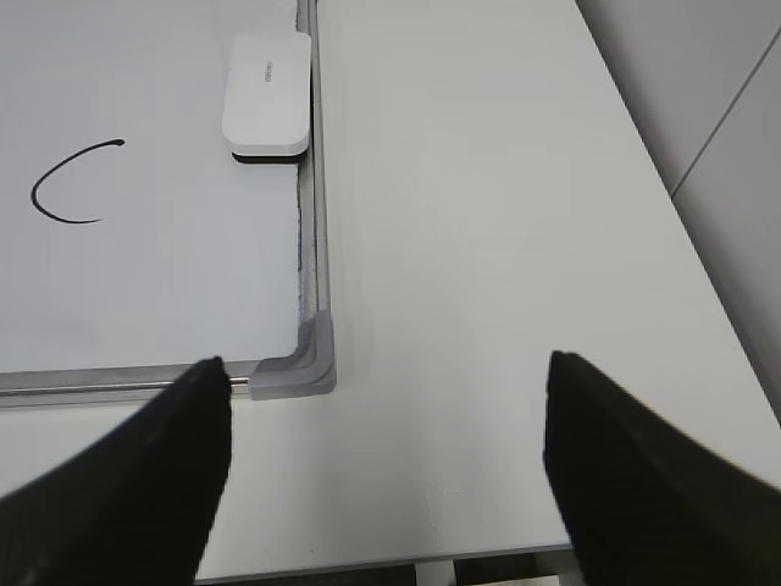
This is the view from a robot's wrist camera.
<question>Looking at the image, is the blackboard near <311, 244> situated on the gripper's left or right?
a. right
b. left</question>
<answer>b. left</answer>
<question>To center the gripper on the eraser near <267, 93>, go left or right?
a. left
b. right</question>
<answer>a. left</answer>
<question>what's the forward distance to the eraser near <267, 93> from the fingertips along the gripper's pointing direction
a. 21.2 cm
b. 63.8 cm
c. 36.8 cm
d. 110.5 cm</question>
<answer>c. 36.8 cm</answer>
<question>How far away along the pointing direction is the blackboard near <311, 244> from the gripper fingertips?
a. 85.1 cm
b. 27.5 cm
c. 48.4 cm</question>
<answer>b. 27.5 cm</answer>
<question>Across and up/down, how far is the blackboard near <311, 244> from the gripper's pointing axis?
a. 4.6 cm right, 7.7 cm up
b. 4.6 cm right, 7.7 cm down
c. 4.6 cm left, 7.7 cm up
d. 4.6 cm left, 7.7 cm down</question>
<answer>d. 4.6 cm left, 7.7 cm down</answer>
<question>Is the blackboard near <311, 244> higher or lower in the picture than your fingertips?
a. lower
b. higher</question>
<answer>b. higher</answer>
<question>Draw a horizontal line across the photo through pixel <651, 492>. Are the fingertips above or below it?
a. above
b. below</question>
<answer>a. above</answer>
